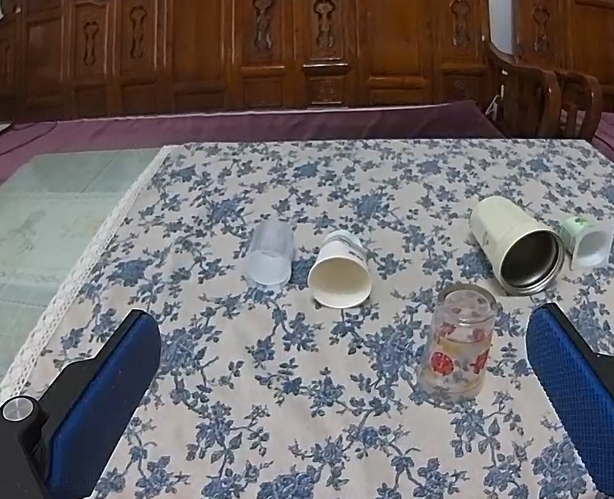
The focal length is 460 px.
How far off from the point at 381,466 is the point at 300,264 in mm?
303

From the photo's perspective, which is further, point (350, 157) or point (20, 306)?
point (350, 157)

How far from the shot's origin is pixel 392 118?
4.478 feet

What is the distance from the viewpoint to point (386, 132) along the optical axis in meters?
1.29

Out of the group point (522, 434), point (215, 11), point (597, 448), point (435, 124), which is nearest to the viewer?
point (597, 448)

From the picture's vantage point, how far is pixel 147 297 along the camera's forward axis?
21.48 inches

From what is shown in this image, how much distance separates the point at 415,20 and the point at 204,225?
1161mm

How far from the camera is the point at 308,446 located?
376 millimetres

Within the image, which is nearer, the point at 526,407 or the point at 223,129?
the point at 526,407

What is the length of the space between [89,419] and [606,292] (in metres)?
0.59

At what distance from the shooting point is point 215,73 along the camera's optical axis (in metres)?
1.52

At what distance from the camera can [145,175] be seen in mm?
849

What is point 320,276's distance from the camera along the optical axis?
1.671 feet

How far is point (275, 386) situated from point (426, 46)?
53.98 inches

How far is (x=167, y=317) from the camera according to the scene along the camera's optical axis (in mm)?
521

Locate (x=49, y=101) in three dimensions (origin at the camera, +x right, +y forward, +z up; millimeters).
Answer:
(-1077, 1594, 564)

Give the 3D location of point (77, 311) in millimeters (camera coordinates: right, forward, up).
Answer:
(-292, 527, -87)

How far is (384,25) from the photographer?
141.4 cm

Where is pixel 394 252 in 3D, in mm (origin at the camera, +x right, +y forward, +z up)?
(117, 608, -6)

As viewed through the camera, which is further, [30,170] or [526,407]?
[30,170]

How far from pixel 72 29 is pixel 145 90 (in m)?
0.44

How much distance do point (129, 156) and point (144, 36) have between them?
0.83 meters

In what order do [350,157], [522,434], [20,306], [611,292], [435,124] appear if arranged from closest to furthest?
[522,434], [611,292], [20,306], [350,157], [435,124]
